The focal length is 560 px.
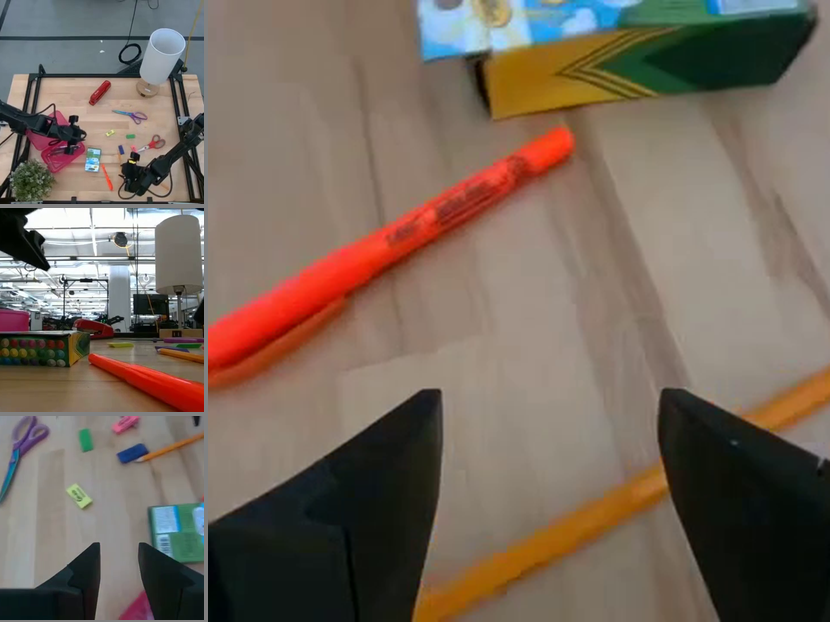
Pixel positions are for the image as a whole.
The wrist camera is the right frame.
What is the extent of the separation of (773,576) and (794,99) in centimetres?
16.7

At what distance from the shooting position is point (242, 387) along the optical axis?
151 mm

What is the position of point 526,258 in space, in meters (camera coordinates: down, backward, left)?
(-0.016, -0.166, -0.002)

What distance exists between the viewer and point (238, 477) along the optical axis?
14.2cm

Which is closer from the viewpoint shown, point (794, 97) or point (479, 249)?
point (479, 249)

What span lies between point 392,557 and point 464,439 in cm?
7.5

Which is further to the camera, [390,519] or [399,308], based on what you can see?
[399,308]

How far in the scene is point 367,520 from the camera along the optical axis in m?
0.06

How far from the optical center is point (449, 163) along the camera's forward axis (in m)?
0.18

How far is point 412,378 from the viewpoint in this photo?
152mm

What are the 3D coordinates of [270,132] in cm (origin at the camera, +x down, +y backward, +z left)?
(-6.0, -18.4, 8.3)

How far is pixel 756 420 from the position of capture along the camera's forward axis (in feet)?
0.48

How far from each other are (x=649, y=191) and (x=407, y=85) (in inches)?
3.55

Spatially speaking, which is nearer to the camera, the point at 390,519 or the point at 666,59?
the point at 390,519

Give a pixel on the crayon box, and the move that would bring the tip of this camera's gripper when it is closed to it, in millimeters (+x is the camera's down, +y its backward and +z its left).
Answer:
(633, 40), offset (-99, -57, -28)

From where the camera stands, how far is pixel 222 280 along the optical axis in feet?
0.54

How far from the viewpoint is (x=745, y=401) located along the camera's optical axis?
0.15 meters
